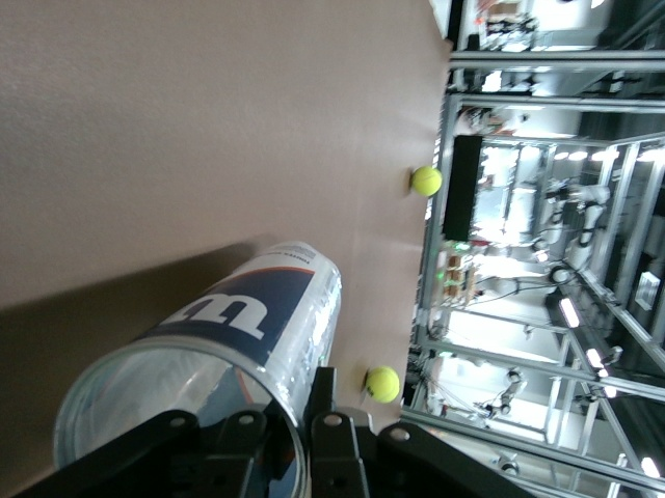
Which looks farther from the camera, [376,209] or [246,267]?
[376,209]

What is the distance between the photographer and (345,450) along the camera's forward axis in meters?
0.103

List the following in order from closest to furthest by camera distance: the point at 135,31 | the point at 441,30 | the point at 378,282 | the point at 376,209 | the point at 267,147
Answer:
the point at 135,31
the point at 267,147
the point at 376,209
the point at 378,282
the point at 441,30

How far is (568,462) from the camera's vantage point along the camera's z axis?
1.262 metres

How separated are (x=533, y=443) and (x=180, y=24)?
4.914ft

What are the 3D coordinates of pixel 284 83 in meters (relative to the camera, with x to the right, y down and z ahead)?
(-0.040, -0.131, 0.309)

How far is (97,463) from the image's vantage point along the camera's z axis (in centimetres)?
9.8

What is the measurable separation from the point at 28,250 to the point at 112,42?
92mm

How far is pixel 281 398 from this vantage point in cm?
12.0

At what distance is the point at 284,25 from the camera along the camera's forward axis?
0.294m

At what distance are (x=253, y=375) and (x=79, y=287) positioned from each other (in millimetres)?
99

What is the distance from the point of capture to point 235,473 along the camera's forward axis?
89mm

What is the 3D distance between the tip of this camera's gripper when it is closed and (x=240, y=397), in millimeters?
42

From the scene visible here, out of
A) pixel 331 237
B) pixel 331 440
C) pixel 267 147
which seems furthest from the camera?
pixel 331 237

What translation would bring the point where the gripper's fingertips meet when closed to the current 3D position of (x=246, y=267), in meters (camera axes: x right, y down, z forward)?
(-0.038, -0.055, 0.054)

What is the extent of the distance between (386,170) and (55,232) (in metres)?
0.558

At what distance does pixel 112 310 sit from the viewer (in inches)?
7.47

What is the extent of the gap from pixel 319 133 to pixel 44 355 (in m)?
0.293

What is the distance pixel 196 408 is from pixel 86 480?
91 millimetres

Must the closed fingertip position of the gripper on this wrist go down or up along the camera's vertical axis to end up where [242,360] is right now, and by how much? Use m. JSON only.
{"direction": "up", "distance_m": 0.028}

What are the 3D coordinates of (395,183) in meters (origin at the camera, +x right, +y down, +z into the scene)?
(0.111, -0.131, 0.752)

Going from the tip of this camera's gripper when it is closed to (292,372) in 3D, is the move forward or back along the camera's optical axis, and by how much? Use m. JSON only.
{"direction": "back", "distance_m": 0.028}

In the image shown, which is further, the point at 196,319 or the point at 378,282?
the point at 378,282

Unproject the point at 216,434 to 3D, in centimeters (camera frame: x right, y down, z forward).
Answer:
(-3.3, 5.0, 11.2)

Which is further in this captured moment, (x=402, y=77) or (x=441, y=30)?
(x=441, y=30)

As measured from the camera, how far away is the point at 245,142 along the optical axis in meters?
0.273

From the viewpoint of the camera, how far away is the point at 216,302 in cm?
16.3
